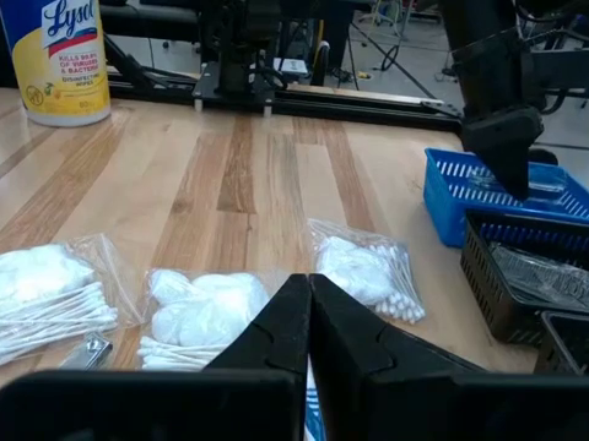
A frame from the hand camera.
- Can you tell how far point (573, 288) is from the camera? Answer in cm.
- 32.8 cm
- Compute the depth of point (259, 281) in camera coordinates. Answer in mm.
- 317 mm
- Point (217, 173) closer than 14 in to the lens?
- No
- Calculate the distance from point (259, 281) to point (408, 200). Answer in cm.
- 22.4 cm
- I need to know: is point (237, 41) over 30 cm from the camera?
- Yes
